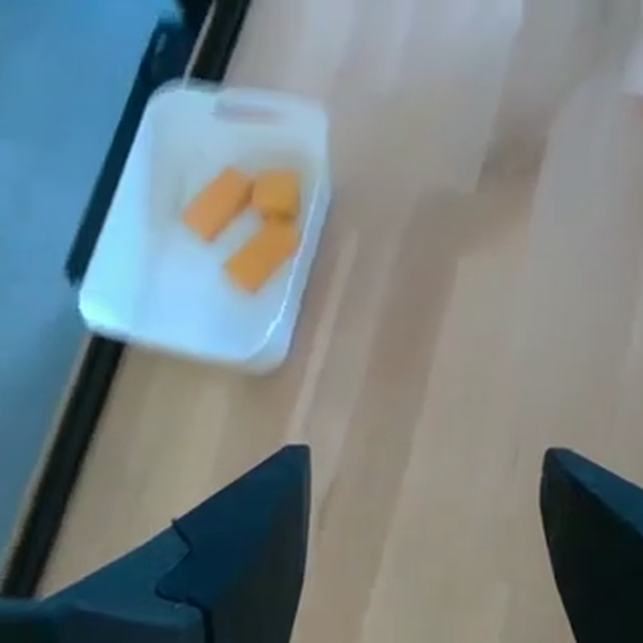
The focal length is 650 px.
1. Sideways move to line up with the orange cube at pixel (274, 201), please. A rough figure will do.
That's 3 in to the left.
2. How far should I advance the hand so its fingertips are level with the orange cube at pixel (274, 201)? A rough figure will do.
The orange cube at pixel (274, 201): 17 in.
